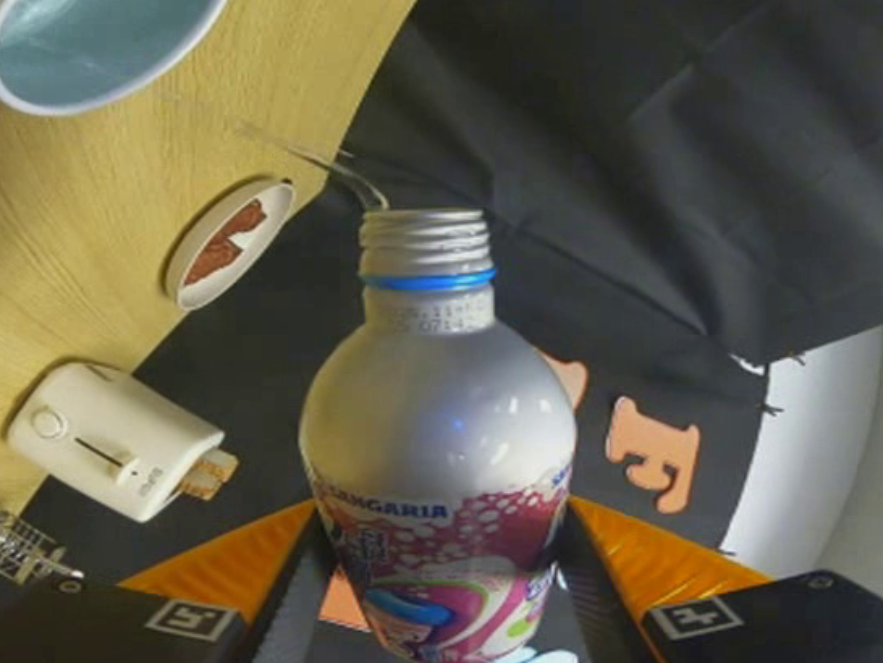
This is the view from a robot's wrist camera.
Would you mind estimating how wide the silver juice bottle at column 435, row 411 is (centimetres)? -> 6cm.
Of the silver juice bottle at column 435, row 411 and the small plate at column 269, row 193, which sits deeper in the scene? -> The small plate.
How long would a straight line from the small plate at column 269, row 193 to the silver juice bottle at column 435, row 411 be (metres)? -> 0.50m.
